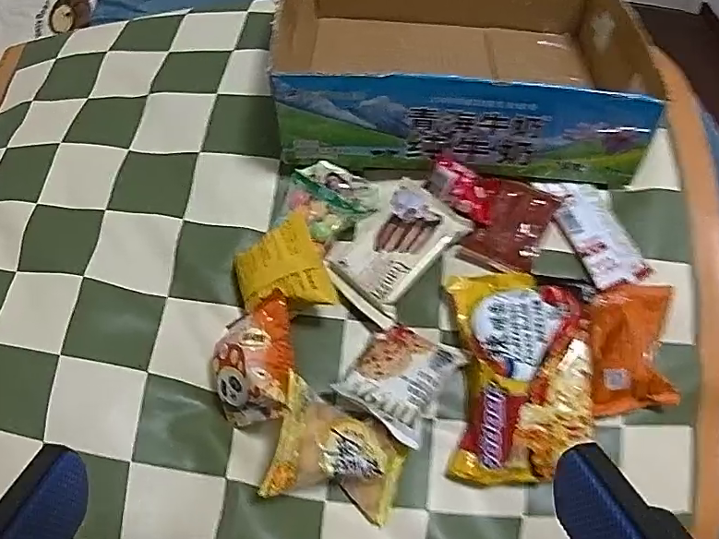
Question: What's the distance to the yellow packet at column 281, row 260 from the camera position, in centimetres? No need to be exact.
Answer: About 41 cm

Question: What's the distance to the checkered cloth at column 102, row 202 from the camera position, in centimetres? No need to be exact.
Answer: About 49 cm

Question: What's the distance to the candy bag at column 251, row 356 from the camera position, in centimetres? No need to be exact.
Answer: About 38 cm

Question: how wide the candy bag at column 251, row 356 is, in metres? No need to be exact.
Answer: About 0.06 m

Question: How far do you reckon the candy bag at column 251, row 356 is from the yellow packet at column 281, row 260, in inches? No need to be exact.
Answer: About 3 in

